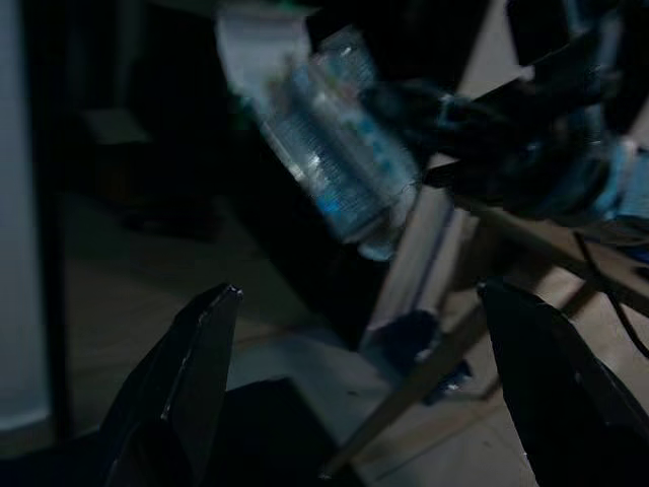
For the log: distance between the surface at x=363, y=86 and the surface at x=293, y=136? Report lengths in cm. 4.4 cm
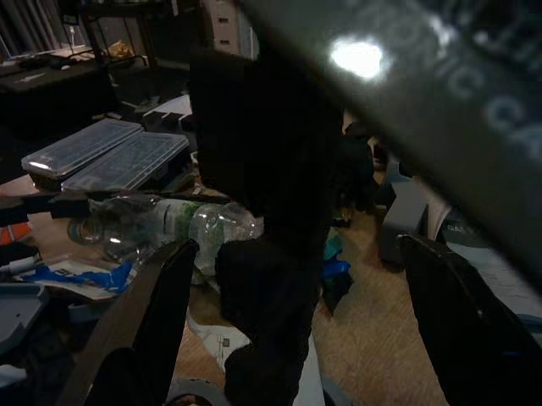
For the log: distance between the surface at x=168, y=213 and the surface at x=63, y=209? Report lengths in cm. 12.3 cm
